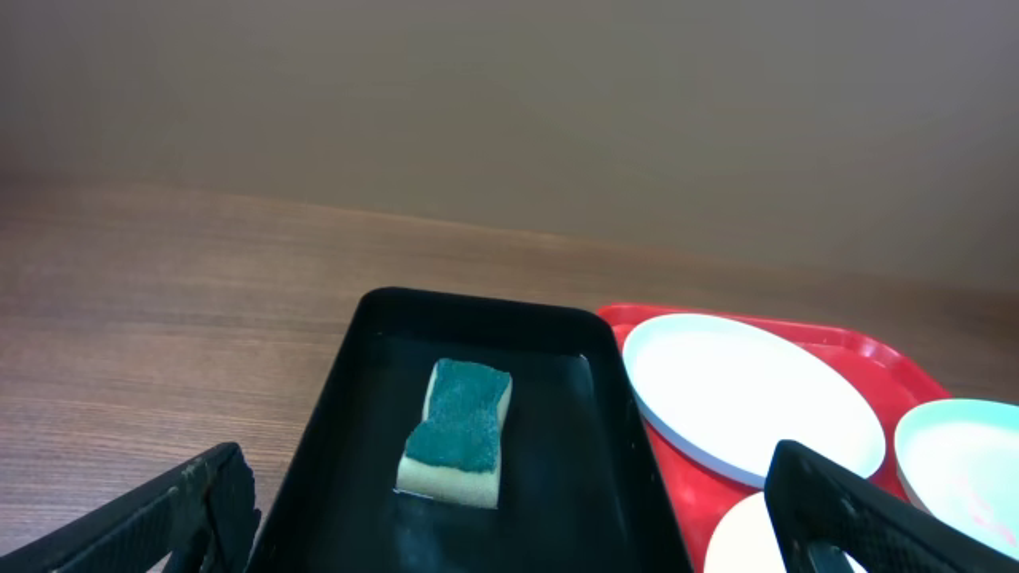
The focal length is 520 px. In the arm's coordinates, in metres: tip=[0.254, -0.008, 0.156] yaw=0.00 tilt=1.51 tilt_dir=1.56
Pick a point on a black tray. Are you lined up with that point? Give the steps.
Black tray: at (343, 460)
Spot straight below the gripper: below the picture
Offset right in the picture ≈ -0.069 m
Offset up in the picture ≈ 0.140 m
Picture right, in the arm's axes = (cos(yaw), sin(yaw)) = (cos(0.00), sin(0.00)) = (1.000, 0.000)
Picture up, in the arm's axes = (-sin(yaw), cos(yaw)) = (0.000, 1.000)
Move = offset right * picture right + offset up * picture up = -0.069 * (1.000, 0.000) + 0.140 * (0.000, 1.000) = (-0.069, 0.140) m
Target = tip + move = (0.254, -0.008) + (-0.069, 0.140) = (0.185, 0.132) m
Length of the move = sqrt((-0.069)^2 + 0.140^2) = 0.156 m
Lined up (within 0.02 m)? 0.156 >= 0.02, so no
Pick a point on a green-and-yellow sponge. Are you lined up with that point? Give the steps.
Green-and-yellow sponge: at (459, 430)
Spot straight below the gripper: below the picture
Offset right in the picture ≈ -0.006 m
Offset up in the picture ≈ 0.147 m
Picture right, in the arm's axes = (cos(yaw), sin(yaw)) = (cos(0.00), sin(0.00)) = (1.000, 0.000)
Picture up, in the arm's axes = (-sin(yaw), cos(yaw)) = (0.000, 1.000)
Move = offset right * picture right + offset up * picture up = -0.006 * (1.000, 0.000) + 0.147 * (0.000, 1.000) = (-0.006, 0.147) m
Target = tip + move = (0.254, -0.008) + (-0.006, 0.147) = (0.248, 0.139) m
Length of the move = sqrt((-0.006)^2 + 0.147^2) = 0.147 m
Lined up (within 0.02 m)? 0.147 >= 0.02, so no
